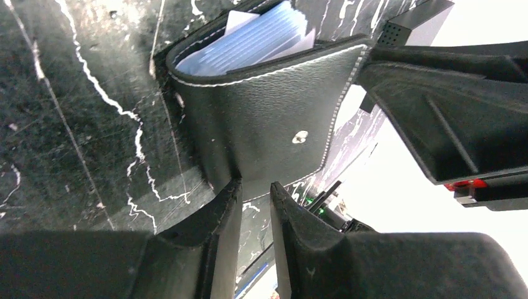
From the fingertips, the distance to the snap at (300, 136) comes to 36 mm.
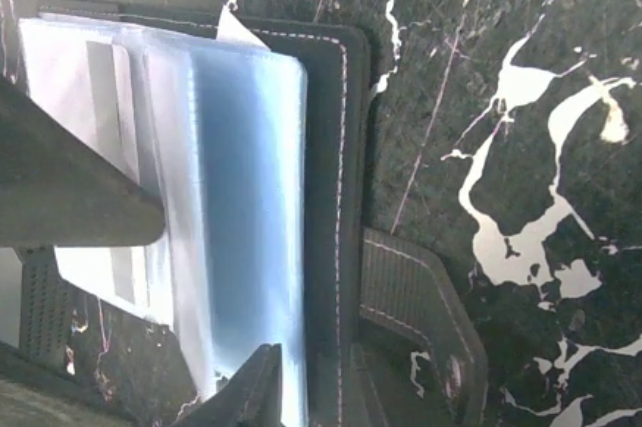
From the fingertips, the distance to the card holder at (341, 209) comes to 35 mm.
